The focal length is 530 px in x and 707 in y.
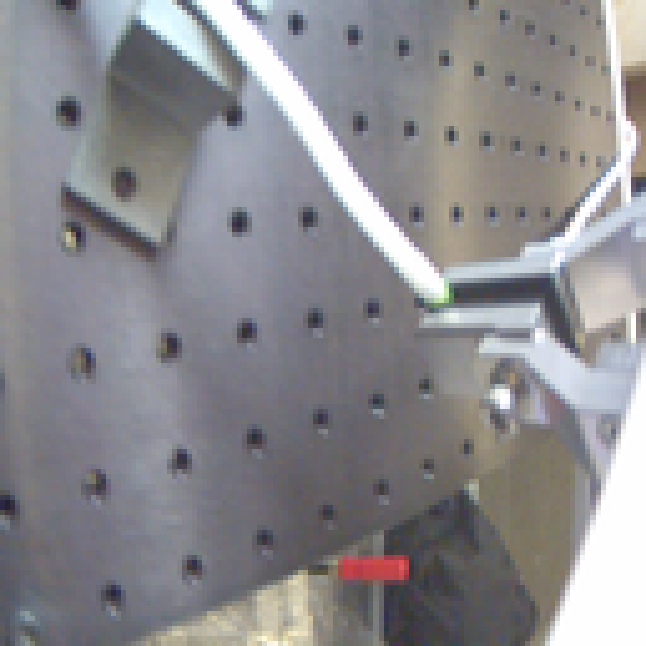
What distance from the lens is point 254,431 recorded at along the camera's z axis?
0.165m

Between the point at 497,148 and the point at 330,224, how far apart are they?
0.101 metres

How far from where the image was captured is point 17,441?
11.8cm

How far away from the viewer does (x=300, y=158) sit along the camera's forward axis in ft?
0.552

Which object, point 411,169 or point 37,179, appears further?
point 411,169

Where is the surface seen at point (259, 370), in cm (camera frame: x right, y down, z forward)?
(-2.1, 1.0, 16.1)

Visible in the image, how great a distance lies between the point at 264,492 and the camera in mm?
162

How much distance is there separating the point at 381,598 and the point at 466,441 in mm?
733

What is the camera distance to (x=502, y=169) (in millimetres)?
233

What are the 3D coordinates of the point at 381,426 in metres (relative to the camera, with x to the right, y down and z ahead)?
(0.019, 0.027, 0.190)

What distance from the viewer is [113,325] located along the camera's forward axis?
0.134 meters

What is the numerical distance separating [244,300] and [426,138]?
92 mm

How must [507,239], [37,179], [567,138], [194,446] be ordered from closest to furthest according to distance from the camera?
[37,179] < [194,446] < [507,239] < [567,138]

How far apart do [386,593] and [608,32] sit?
746mm

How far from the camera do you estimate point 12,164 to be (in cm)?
11.6

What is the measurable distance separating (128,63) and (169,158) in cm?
2.3

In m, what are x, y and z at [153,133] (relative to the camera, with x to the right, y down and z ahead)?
(-0.047, -0.039, 0.135)

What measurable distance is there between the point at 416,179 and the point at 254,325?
0.262 ft

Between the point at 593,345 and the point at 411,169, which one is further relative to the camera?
the point at 593,345

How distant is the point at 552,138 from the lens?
262mm

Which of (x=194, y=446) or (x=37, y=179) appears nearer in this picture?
(x=37, y=179)

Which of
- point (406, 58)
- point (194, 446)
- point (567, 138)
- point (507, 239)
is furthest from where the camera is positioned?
point (567, 138)

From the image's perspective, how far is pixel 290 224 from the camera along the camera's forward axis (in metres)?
0.166
